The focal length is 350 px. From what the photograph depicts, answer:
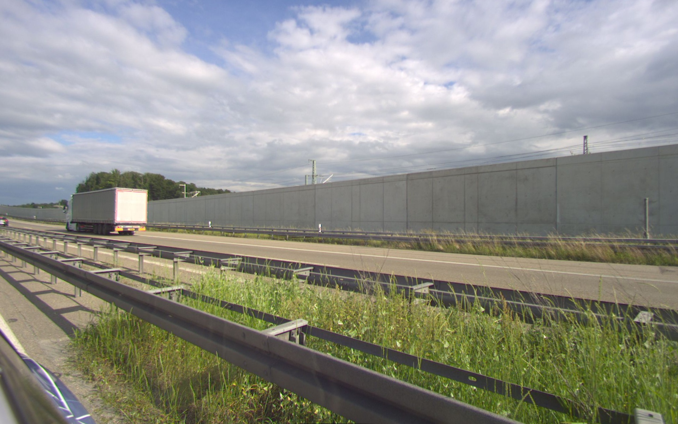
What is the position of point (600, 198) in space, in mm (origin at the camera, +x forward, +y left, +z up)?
(19408, -14671, 644)

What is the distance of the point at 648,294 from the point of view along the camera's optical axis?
7.29 m

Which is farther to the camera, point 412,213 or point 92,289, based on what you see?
point 412,213

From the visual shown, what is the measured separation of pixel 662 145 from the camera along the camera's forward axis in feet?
58.4

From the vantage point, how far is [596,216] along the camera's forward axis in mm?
19509

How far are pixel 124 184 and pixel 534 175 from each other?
30048 mm

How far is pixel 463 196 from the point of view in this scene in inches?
961

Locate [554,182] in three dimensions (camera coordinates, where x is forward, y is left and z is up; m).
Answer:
(20.87, -13.10, 1.63)

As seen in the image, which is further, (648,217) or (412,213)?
(412,213)

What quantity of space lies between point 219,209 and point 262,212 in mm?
8332

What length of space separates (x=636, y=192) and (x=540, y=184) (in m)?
4.45

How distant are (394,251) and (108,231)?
83.9 ft

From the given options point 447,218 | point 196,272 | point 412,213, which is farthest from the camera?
point 412,213

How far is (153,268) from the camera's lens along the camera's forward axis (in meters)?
10.8

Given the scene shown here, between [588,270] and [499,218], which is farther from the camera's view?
[499,218]

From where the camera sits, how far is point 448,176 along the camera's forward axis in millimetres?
25146

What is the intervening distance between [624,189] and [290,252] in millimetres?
17925

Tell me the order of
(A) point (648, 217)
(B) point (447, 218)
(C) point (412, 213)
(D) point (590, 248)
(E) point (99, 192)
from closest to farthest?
(D) point (590, 248)
(A) point (648, 217)
(B) point (447, 218)
(C) point (412, 213)
(E) point (99, 192)

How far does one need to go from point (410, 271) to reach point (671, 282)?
6383 millimetres

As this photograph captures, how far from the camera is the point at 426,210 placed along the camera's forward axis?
26.3 m

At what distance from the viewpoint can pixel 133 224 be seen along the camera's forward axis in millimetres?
28689

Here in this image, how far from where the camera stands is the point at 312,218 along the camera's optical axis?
34130mm

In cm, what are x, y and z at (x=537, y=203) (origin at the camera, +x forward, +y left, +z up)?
(2146, -1241, 42)
